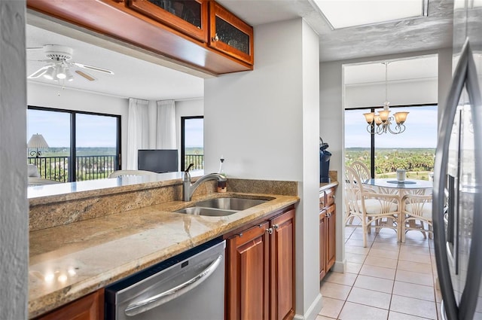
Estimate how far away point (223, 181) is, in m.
2.69
